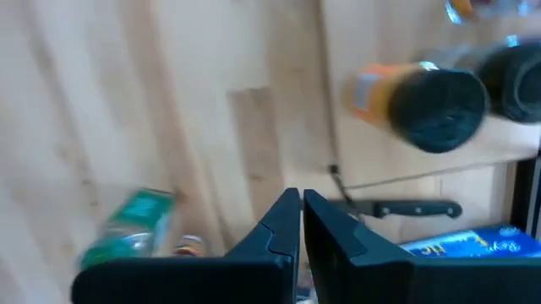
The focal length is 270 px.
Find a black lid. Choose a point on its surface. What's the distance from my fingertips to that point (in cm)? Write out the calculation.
Where the fingertips would meet: at (302, 199), depth ≈ 10.9 cm
Black lid: at (438, 102), depth ≈ 13.9 cm
Forward = object depth - fingertip depth = 13.9 - 10.9 = 3.0 cm
Right of the fingertips ≈ 7.3 cm
Down from the fingertips ≈ -4.4 cm
Straight-line distance = √(forward² + right² + down²) = √(3.0² + 7.3² + (-4.4)²) = 9.0 cm
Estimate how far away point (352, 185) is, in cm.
27.2
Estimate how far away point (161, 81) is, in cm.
27.6
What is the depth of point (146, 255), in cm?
24.2
